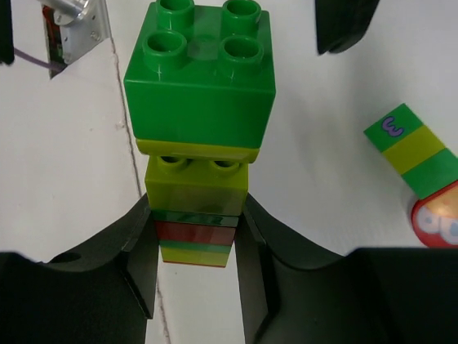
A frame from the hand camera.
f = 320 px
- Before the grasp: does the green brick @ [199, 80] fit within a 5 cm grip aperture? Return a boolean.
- True
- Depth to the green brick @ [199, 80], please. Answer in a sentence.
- The range from the camera to the green brick @ [199, 80] is 6.6 cm.
